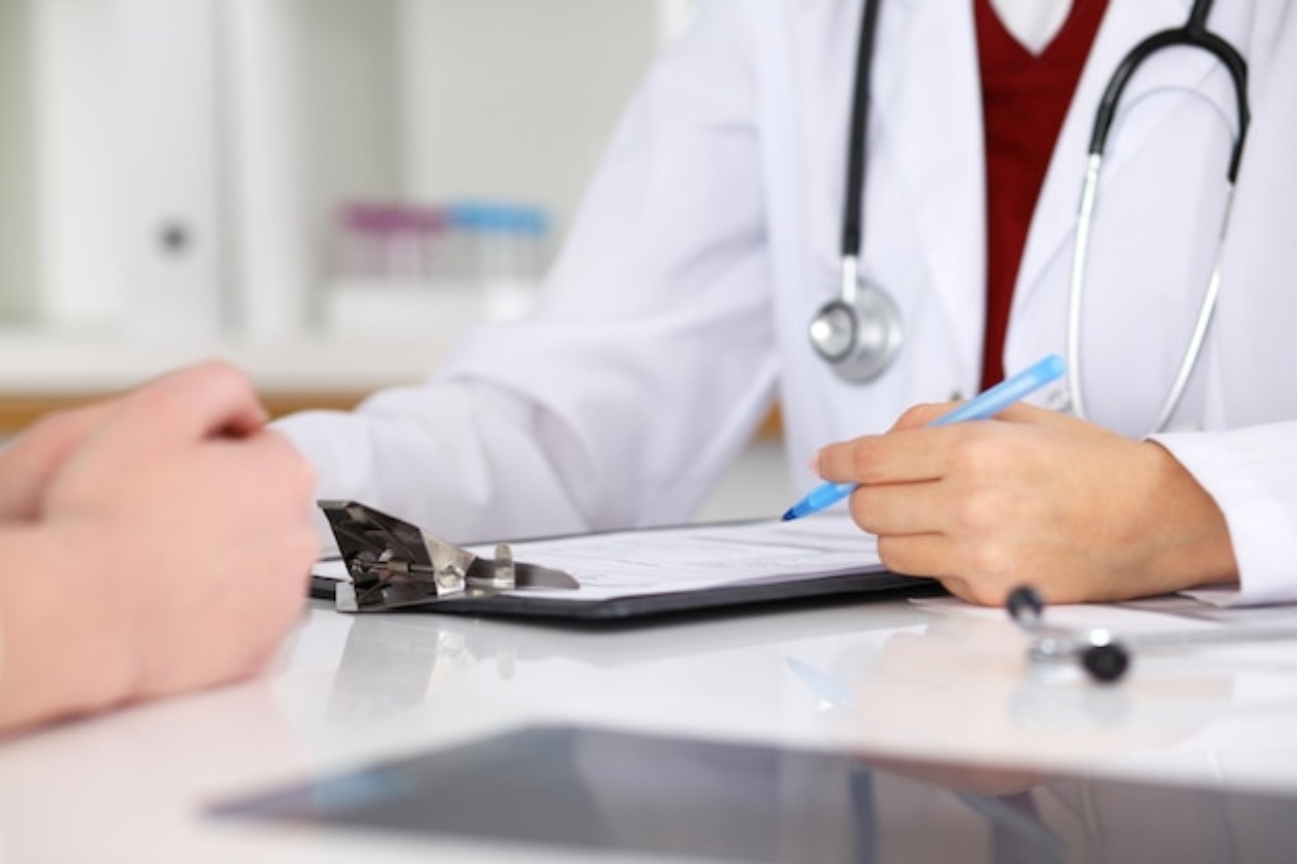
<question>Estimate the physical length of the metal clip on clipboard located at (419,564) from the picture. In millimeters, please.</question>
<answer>103 millimeters</answer>
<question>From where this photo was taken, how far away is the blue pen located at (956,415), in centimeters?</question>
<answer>121.6 centimeters</answer>
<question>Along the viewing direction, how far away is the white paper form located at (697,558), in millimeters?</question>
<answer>1227 millimeters</answer>
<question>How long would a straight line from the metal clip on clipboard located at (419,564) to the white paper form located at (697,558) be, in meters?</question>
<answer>0.133 meters</answer>
